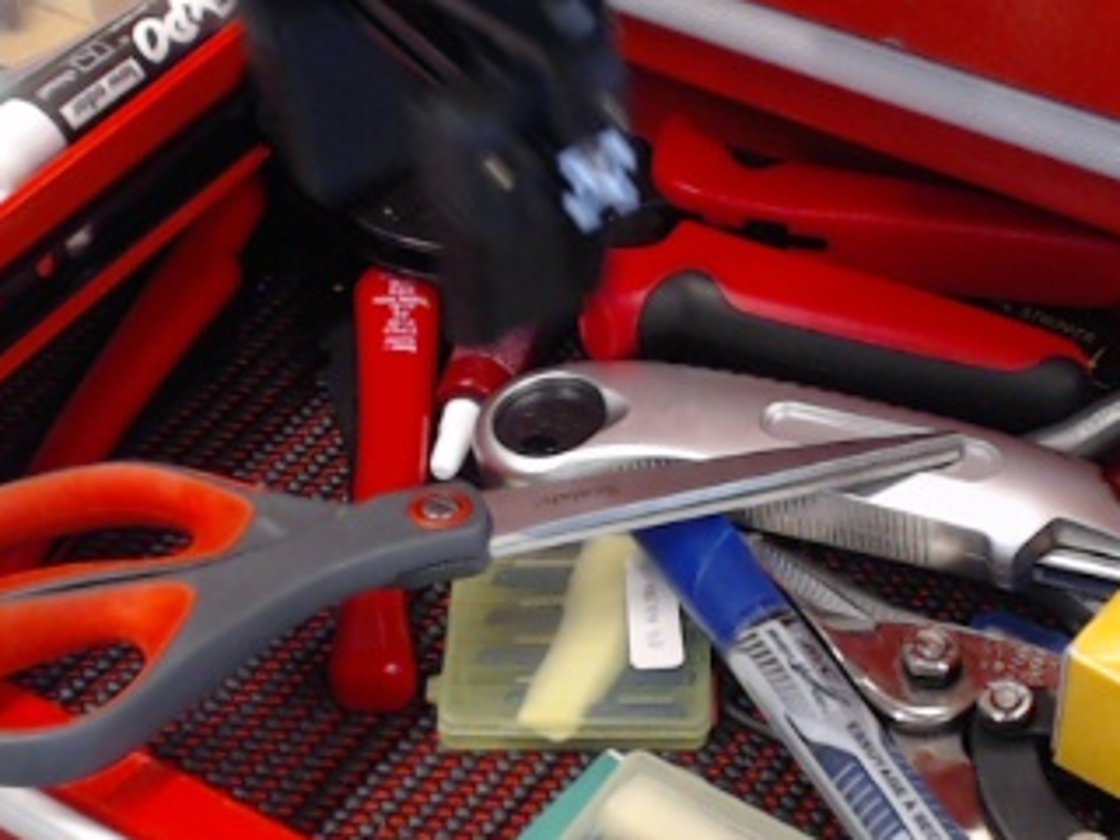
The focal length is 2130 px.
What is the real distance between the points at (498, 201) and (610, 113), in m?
0.021
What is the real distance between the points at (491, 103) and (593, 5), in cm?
2.1
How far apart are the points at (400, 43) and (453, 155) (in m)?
0.032
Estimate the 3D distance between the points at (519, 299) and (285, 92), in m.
0.059
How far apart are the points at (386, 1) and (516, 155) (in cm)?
3.9
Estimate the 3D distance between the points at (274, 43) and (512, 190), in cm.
6.8
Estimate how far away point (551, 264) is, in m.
0.331
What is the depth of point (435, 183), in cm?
30.9
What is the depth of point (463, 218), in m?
0.306
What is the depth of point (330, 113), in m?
0.361
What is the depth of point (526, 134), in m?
0.298
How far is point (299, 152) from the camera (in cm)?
36.2
